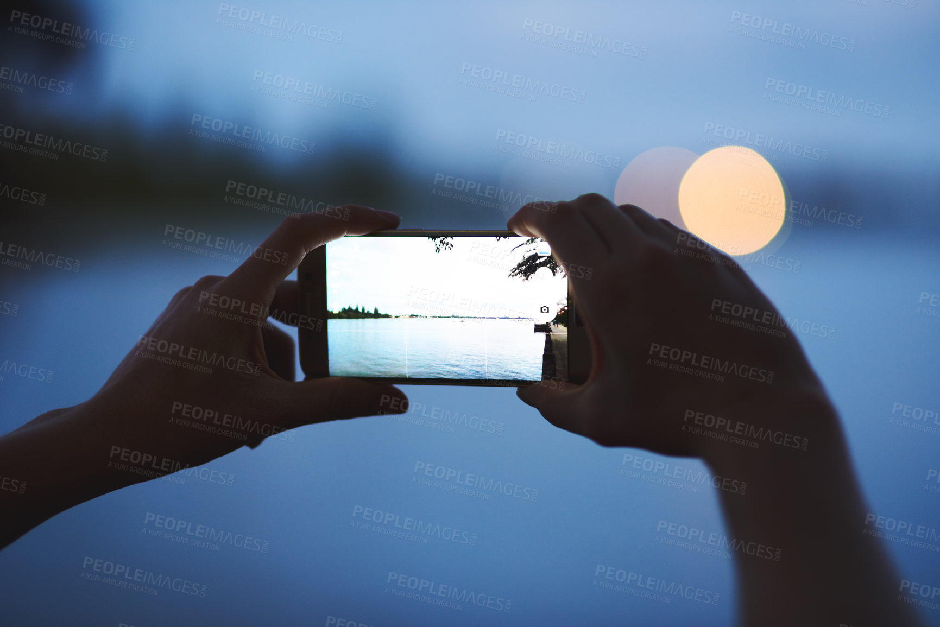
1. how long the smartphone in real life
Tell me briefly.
138 mm end to end.
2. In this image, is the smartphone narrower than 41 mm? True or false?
false
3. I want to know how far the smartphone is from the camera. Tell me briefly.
Approximately 239 mm.
